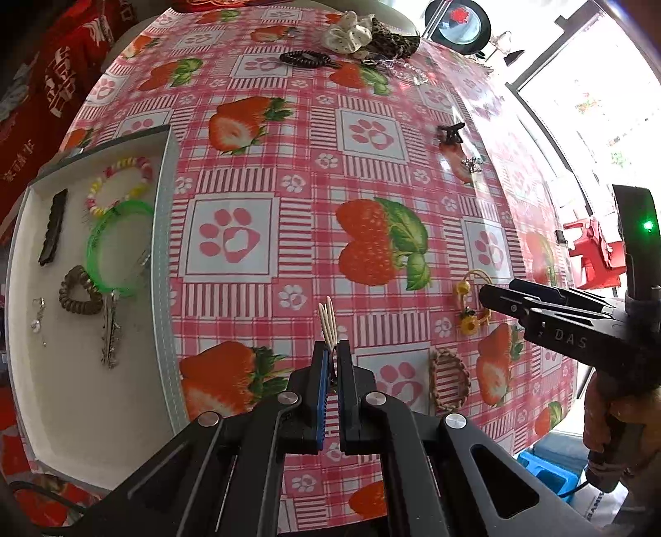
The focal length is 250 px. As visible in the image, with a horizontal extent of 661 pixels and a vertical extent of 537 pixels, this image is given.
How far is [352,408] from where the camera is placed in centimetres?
7.2

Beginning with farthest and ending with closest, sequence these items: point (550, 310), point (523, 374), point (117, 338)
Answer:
1. point (523, 374)
2. point (117, 338)
3. point (550, 310)

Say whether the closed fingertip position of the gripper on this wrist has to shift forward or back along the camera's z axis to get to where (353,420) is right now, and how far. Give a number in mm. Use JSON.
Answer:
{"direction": "back", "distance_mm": 62}

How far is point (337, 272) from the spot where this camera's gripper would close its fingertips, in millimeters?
76

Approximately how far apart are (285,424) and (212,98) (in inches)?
11.90

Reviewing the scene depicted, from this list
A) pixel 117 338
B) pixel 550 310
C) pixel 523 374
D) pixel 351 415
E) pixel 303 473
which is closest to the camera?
pixel 351 415

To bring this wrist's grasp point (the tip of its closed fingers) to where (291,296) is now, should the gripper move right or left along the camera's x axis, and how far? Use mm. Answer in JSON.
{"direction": "left", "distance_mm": 30}

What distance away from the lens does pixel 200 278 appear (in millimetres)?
169

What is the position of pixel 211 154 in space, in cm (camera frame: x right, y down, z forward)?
(-10.9, -11.5, 19.0)

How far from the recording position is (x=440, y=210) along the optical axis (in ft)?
0.763

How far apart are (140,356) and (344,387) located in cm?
15.7

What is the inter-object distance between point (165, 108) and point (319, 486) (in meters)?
0.400

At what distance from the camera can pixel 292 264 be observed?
0.188 metres

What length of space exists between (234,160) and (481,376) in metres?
0.305

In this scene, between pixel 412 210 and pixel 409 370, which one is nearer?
pixel 409 370

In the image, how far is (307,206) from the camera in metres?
0.200

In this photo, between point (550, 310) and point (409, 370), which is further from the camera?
point (409, 370)

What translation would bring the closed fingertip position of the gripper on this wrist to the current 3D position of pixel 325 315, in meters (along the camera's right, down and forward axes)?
(-0.004, -0.017, 0.003)

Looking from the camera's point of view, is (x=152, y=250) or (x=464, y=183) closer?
(x=152, y=250)

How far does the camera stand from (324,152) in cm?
21.5

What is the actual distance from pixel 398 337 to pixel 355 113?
235 mm

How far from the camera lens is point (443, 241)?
225mm

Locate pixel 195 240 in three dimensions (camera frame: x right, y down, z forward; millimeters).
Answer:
(-106, -32, 173)

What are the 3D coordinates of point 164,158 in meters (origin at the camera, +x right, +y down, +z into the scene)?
(-0.125, -0.092, 0.142)

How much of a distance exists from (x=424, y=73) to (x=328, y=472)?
1.778ft

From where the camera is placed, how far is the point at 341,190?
0.689 feet

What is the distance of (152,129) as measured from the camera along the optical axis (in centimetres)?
14.6
